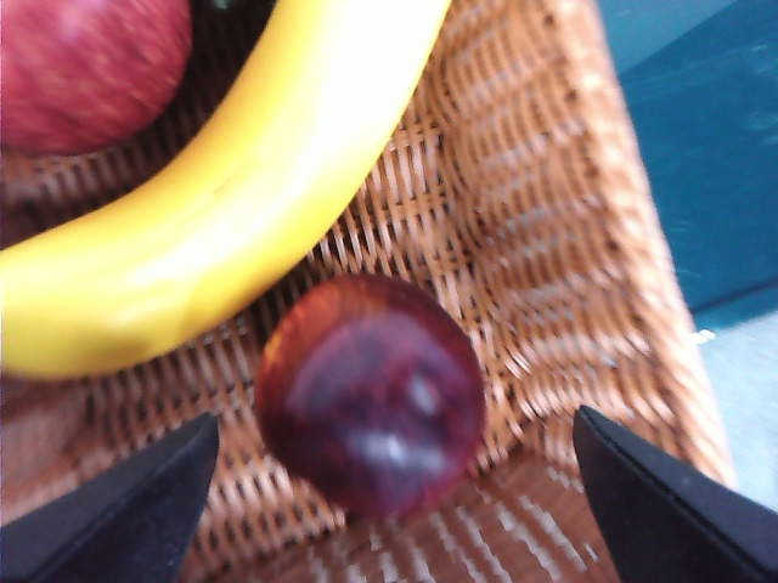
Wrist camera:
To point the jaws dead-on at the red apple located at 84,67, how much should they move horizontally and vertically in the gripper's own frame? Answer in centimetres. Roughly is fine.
Left by 7 cm, up by 7 cm
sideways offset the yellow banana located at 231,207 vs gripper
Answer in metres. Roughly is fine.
Left by 0.04 m
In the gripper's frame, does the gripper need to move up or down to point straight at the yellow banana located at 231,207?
Up
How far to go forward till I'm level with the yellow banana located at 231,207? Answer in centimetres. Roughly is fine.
3 cm
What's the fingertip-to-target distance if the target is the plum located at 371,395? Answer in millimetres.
10 mm
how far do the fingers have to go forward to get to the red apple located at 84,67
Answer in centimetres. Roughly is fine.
2 cm
